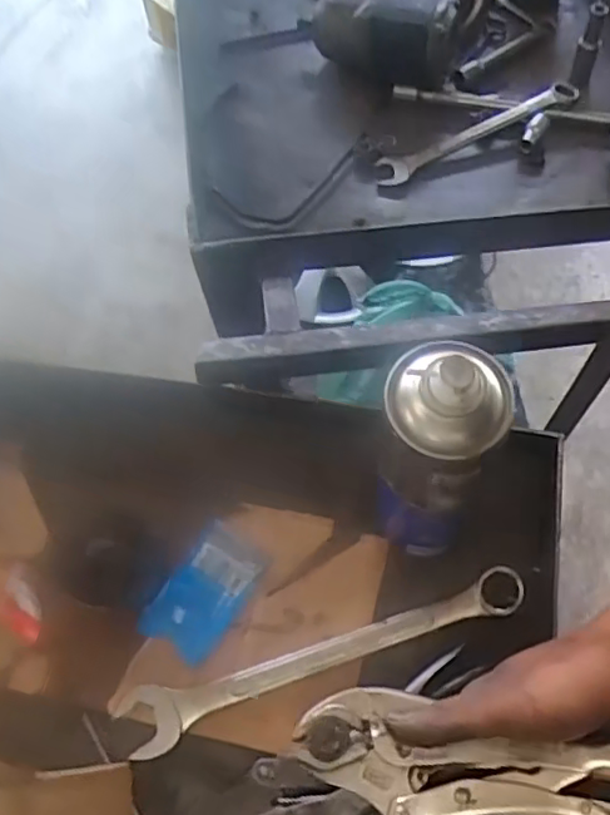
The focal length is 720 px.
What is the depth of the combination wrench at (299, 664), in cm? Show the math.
Edge pixels: (114, 716), (522, 581)
True size across the line of sight ~ 28.0 cm
Apparent size = sqrt((522 - 114)**2 + (716 - 581)**2) = 430 px
Depth = focal length * true size / apparent size = 720 * 28.0 / 430 = 46.9 cm
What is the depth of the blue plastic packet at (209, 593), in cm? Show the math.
Edge pixels: (228, 529), (146, 637)
True size across the line of sight ~ 9.2 cm
Apparent size = sqrt((228 - 146)**2 + (637 - 529)**2) = 136 px
Depth = focal length * true size / apparent size = 720 * 9.2 / 136 = 48.7 cm
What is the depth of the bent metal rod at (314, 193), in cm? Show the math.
Edge pixels: (211, 193), (368, 140)
True size across the line of sight ~ 15.0 cm
Apparent size = sqrt((368 - 211)**2 + (193 - 140)**2) = 166 px
Depth = focal length * true size / apparent size = 720 * 15.0 / 166 = 65.1 cm
